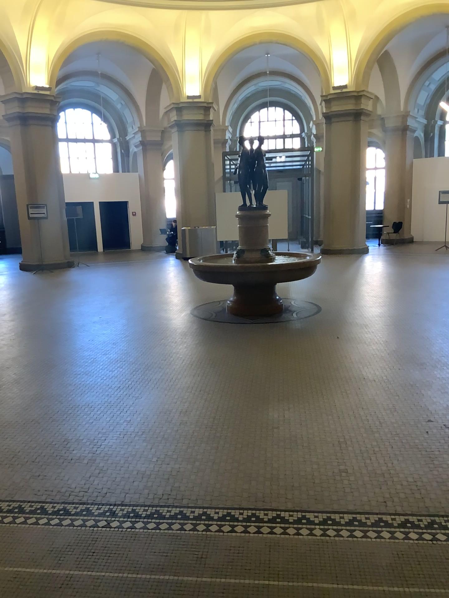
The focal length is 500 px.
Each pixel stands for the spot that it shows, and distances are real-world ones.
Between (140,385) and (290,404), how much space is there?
4.41 feet

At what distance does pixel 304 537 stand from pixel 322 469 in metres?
0.63

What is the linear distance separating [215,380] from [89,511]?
2000mm

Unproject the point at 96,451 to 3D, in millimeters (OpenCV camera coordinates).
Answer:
(-825, 1026, 3209)

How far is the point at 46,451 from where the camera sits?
3236mm

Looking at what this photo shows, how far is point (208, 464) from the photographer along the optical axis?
2.99 m

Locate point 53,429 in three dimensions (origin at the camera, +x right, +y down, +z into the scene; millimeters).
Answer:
(-1210, 981, 3539)

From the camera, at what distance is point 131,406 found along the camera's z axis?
3914mm

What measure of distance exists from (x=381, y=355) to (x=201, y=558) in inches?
128

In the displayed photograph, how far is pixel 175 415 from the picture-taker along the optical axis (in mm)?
3721

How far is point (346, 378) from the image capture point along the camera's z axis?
172 inches

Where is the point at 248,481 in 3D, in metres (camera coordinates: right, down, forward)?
(0.14, 1.06, 2.79)

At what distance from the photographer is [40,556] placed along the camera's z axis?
223cm

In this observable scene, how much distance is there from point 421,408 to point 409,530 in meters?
1.48

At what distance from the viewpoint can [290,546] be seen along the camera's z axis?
2248mm

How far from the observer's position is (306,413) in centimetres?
369

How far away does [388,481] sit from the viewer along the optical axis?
2.73 m
